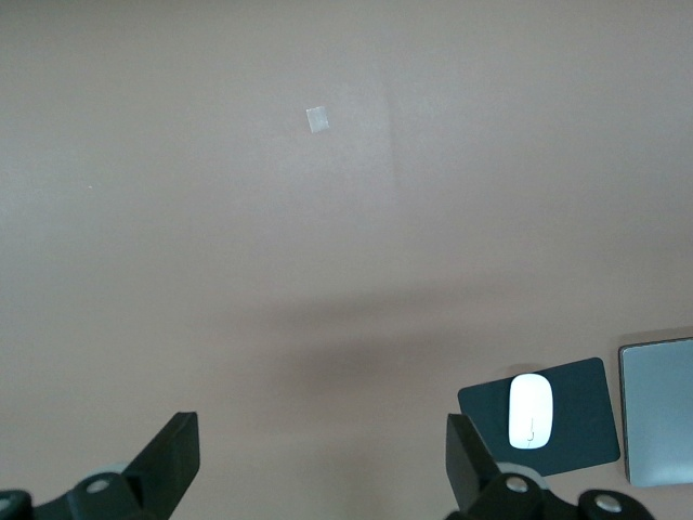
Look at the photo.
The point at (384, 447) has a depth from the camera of 0.615 meters.
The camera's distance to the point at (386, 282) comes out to 0.578 meters.
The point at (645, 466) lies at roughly 0.594 meters from the camera.
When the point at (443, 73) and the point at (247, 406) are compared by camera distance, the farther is the point at (247, 406).
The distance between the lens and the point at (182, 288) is 0.593 meters.
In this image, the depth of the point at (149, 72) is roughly 0.550 meters.
